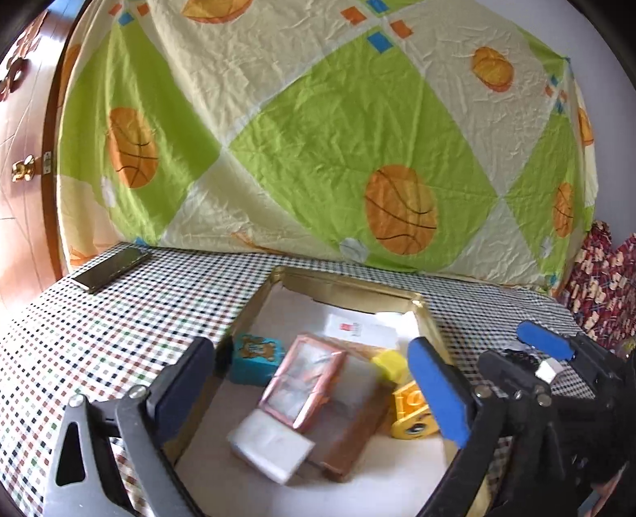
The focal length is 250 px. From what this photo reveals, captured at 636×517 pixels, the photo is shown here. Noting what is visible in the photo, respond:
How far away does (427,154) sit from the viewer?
382mm

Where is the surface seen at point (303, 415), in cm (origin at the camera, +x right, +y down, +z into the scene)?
(-0.9, 10.9, 14.8)

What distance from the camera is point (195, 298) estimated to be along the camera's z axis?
30.5 cm

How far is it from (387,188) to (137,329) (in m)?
0.42

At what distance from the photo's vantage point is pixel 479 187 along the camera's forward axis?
409 millimetres

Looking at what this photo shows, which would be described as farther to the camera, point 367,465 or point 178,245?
point 178,245

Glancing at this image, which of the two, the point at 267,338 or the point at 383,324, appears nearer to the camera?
the point at 267,338

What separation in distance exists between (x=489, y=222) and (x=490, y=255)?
8.2 centimetres

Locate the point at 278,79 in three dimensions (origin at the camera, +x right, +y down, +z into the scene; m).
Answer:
(-0.060, -0.288, 0.319)

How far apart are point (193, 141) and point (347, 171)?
271mm

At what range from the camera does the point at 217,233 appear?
1.411ft

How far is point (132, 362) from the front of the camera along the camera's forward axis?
17.7 centimetres

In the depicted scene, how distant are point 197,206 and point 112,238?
0.24m

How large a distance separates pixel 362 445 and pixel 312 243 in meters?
0.37

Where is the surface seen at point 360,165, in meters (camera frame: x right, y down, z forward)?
(0.070, -0.153, 0.385)

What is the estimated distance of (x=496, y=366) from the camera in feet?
0.36

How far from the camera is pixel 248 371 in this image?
7.01 inches

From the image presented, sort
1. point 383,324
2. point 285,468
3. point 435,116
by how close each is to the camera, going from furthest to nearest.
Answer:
point 435,116 > point 383,324 > point 285,468

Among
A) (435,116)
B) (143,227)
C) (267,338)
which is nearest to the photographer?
(267,338)

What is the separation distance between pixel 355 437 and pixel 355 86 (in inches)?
17.71

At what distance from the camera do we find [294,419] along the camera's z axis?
0.15 metres

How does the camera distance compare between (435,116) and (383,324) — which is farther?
(435,116)

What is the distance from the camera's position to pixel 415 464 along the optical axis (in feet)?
0.42
